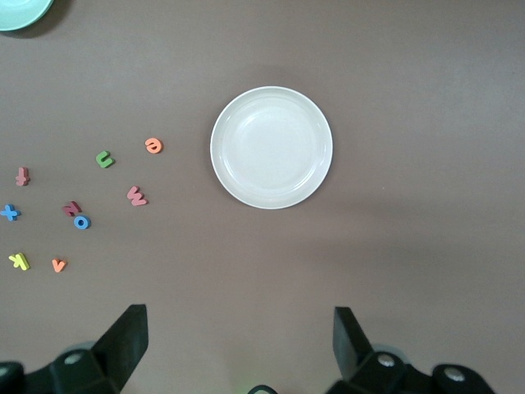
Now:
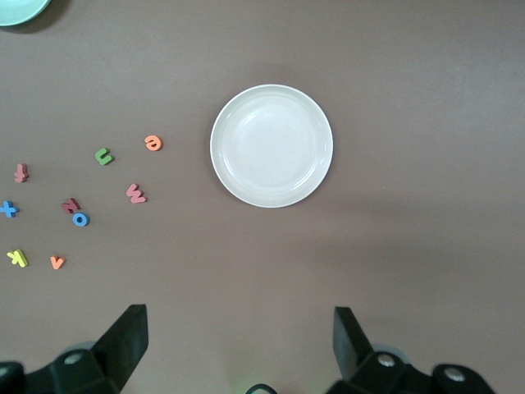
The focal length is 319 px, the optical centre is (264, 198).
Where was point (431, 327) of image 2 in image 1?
[432, 327]
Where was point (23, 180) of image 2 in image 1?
[24, 184]
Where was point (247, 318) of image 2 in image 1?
[248, 319]
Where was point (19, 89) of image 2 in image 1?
[20, 94]
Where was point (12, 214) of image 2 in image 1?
[14, 218]
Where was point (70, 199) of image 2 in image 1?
[72, 202]
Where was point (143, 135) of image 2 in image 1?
[144, 138]
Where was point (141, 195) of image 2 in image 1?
[142, 198]
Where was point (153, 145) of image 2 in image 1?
[154, 148]
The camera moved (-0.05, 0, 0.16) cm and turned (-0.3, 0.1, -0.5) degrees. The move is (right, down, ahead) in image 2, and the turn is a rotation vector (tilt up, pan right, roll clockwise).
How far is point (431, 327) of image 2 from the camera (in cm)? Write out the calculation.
Same point in image 1: (432, 327)
Lens distortion: small
With the camera's turn undone = (432, 327) rotated by (0.3, -0.1, 0.5) degrees = (430, 326)
Parallax in x = 430 - 431 = -1 px, too small to triangulate
Estimated depth ≈ 60.6 cm
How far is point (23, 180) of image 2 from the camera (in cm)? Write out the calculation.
Same point in image 1: (24, 184)
Lens distortion: small
With the camera's turn undone = (24, 184) rotated by (0.3, -0.1, 0.5) degrees = (23, 180)
Parallax in x = 23 - 23 = 0 px, too small to triangulate
Estimated depth ≈ 55.8 cm
